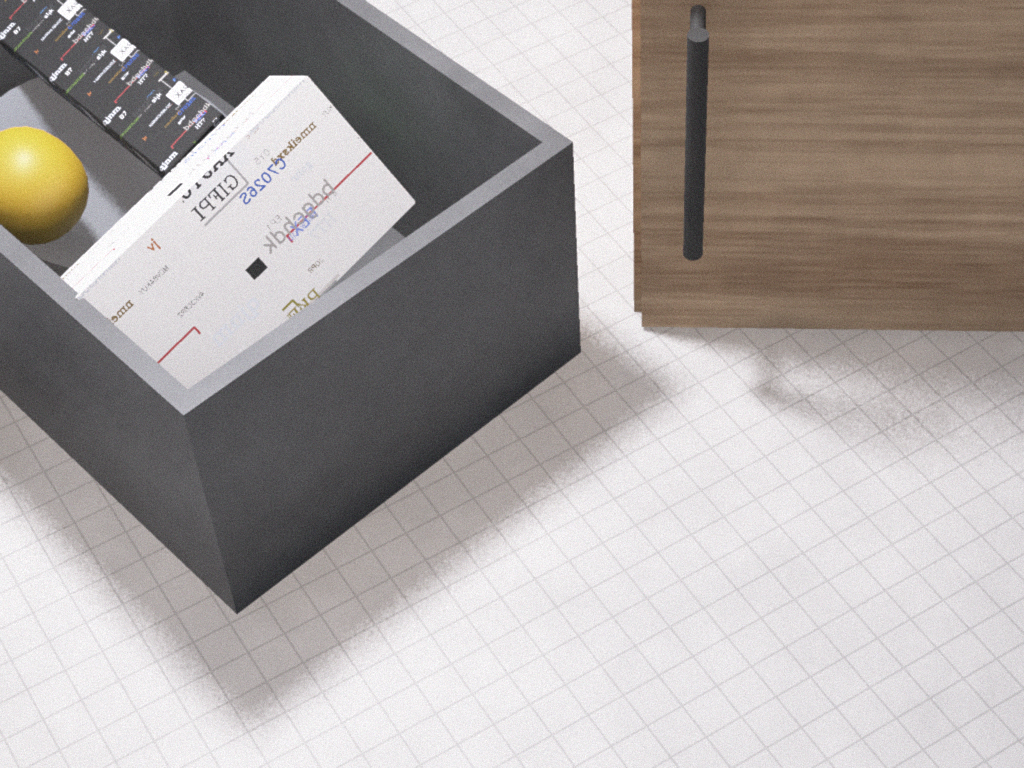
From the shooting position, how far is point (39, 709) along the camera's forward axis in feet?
3.589

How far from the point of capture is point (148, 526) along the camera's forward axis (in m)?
1.161

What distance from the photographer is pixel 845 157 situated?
1125 mm

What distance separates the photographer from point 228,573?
109.8 cm

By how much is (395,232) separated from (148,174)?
0.160 m

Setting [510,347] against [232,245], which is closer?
[232,245]

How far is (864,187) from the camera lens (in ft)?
3.746

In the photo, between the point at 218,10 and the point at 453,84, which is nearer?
the point at 453,84

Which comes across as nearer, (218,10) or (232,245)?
(232,245)

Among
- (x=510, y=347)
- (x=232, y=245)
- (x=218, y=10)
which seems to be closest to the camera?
(x=232, y=245)

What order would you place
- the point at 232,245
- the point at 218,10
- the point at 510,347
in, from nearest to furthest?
1. the point at 232,245
2. the point at 510,347
3. the point at 218,10

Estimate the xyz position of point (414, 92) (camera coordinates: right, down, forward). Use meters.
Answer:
(-0.055, -0.165, 1.181)

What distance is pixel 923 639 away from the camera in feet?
3.591

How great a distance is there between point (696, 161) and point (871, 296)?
0.584ft

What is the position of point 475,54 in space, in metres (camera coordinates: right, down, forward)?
(-0.025, -0.222, 1.409)

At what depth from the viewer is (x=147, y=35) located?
1.367 m

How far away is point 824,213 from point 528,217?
0.171 meters

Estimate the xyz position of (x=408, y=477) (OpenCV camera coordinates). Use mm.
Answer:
(-58, 52, 1174)

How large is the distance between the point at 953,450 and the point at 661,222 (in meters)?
0.208

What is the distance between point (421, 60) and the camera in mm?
1153

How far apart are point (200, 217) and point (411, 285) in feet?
0.371

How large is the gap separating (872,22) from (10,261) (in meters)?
0.454

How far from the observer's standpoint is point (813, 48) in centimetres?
106.9
